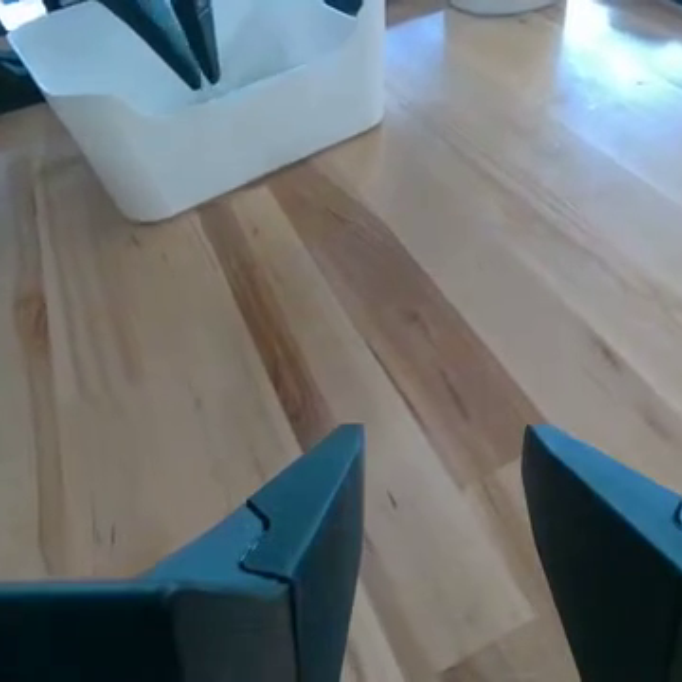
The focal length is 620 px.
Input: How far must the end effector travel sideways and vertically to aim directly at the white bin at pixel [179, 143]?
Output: left by 13.2 cm and up by 4.1 cm
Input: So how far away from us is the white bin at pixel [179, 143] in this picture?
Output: 34.3 cm
